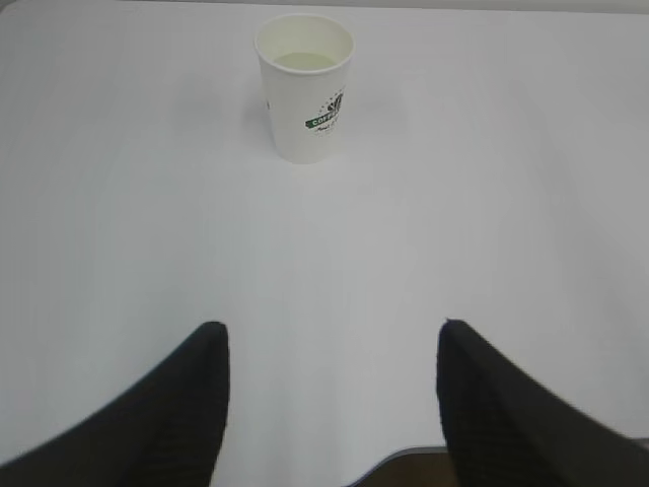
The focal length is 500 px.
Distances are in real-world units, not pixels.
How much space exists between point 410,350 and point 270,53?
0.276 metres

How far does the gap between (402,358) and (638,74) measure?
1.587ft

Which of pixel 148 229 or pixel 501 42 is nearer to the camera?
pixel 148 229

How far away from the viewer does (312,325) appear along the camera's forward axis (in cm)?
38.0

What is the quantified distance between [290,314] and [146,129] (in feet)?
0.836

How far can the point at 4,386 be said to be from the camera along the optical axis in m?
0.341

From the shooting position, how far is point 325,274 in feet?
1.342

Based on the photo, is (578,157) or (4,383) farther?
(578,157)

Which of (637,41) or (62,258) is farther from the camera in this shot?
(637,41)

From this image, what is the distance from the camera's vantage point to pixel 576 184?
48.6 centimetres

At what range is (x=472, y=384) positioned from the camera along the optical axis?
0.319 feet

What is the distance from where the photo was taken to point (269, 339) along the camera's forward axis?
1.220 feet

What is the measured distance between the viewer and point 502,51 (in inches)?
24.47

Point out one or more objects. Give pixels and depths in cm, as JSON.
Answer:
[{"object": "cup", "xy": [305, 85], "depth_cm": 40.0}]

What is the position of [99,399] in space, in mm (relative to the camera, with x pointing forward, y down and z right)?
(340, 116, -152)

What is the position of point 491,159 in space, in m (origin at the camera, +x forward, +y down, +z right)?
(0.502, -0.067, 0.167)

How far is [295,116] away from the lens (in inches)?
17.01

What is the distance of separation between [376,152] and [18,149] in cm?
34.3
